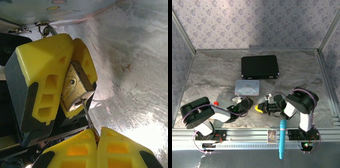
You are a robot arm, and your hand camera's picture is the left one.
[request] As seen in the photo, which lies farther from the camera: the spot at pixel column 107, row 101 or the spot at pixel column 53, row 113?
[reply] The spot at pixel column 107, row 101 is the farther one.
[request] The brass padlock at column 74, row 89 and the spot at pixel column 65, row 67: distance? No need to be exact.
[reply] ~16 mm
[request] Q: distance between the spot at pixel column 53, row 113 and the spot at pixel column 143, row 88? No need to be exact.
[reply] I get 69 mm.
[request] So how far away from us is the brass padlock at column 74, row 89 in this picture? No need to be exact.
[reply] 93 mm.
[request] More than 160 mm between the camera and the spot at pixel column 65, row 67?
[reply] nope
